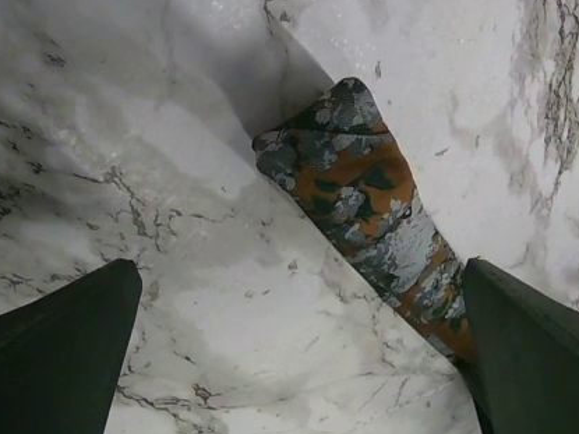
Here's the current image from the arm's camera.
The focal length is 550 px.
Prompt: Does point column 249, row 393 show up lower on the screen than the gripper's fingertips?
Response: Yep.

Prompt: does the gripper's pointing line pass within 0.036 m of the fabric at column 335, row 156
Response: Yep.

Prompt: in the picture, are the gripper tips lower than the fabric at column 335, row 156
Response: Yep.

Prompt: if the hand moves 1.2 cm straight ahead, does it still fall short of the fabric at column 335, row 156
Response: Yep.

